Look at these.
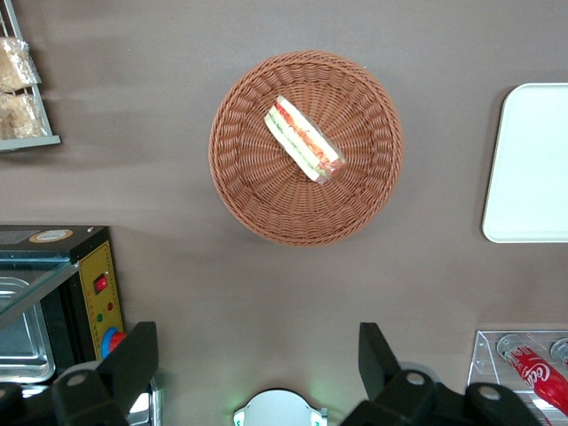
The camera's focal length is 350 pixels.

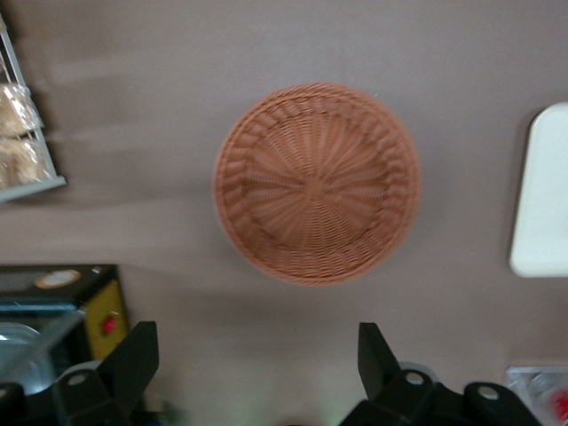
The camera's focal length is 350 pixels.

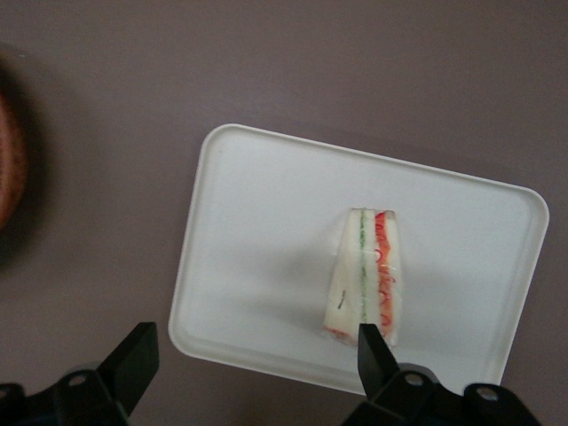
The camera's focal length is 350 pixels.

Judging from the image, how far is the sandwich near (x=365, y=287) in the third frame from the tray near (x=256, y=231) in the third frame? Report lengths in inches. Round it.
Best guess: 5 inches.
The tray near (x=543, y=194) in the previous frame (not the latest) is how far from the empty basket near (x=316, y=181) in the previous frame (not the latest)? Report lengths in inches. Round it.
Roughly 14 inches.
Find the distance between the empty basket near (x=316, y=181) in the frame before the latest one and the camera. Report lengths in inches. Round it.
I'd estimate 21 inches.
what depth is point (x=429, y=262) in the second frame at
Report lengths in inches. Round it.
Point (x=429, y=262) in the second frame sits about 23 inches away.
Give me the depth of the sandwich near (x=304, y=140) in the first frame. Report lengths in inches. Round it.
I'd estimate 18 inches.
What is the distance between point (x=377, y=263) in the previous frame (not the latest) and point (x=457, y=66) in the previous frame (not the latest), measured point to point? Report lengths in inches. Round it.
It comes to 12 inches.
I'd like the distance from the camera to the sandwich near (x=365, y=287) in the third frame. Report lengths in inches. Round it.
The sandwich near (x=365, y=287) in the third frame sits about 13 inches away.
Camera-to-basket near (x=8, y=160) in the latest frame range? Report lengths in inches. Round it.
The basket near (x=8, y=160) in the latest frame sits about 13 inches away.
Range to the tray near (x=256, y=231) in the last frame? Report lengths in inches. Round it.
Around 15 inches.
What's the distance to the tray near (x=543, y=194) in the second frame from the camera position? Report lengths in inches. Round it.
Roughly 21 inches from the viewpoint.
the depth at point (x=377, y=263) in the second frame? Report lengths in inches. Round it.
That's 20 inches.
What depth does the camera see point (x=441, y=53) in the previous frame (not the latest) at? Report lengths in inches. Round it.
Roughly 19 inches from the viewpoint.
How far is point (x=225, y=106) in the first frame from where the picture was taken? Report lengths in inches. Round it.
Approximately 20 inches.
